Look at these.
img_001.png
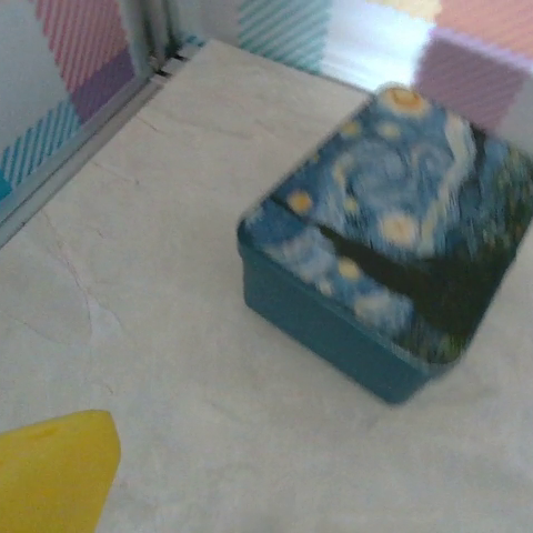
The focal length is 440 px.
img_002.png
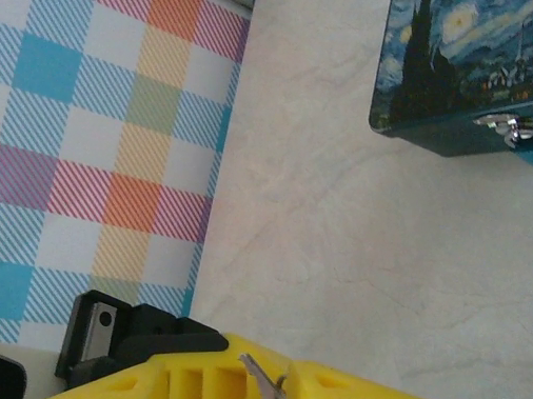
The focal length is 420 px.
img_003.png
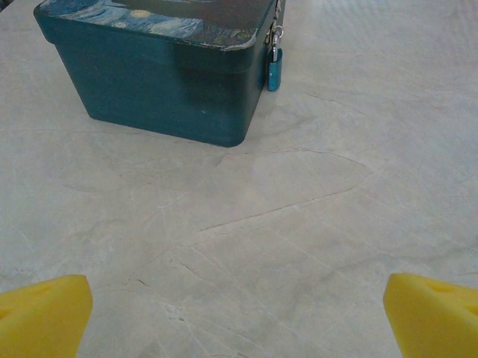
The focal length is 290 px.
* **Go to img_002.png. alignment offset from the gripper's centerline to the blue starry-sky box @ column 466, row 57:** Right 0.141 m, then up 0.056 m
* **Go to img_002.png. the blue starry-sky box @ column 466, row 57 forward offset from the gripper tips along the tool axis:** 0.189 m
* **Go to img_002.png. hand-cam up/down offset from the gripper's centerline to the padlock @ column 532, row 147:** Up 0.008 m
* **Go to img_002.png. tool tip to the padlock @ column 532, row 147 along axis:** 0.171 m
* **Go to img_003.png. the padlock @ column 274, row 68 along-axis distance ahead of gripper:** 0.178 m
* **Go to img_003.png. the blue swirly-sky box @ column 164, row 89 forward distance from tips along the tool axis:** 0.115 m
